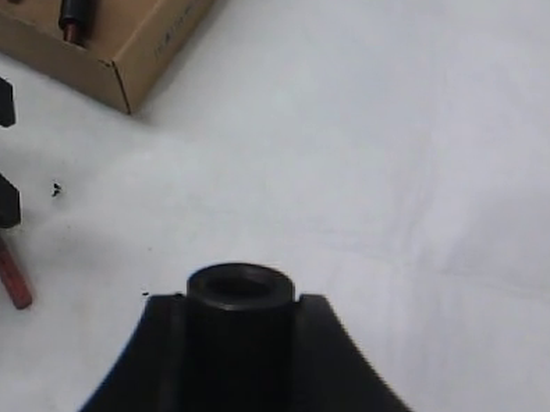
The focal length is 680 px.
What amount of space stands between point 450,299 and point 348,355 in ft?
0.935

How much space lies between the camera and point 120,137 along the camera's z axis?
392 mm

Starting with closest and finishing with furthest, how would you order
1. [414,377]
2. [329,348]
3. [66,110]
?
[329,348] → [414,377] → [66,110]

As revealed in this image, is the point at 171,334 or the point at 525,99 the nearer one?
the point at 171,334

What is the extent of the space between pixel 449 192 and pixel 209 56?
0.164 m

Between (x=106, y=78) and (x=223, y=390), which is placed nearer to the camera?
(x=223, y=390)

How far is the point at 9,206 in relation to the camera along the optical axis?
333mm

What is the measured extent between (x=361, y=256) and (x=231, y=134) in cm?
10.2

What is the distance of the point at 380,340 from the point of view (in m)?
0.355

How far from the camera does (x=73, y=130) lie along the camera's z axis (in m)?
0.392

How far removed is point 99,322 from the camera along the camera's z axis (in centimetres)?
35.2

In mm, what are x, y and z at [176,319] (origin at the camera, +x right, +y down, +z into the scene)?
(-15, 17, 105)

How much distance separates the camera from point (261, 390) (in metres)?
0.108

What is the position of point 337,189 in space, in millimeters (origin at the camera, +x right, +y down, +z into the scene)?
(35, -9, 385)

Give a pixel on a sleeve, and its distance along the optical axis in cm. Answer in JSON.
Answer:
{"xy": [238, 398], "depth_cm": 10.7}

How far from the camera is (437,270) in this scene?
0.371 m

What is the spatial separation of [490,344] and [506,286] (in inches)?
1.29

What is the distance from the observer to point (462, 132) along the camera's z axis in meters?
0.403
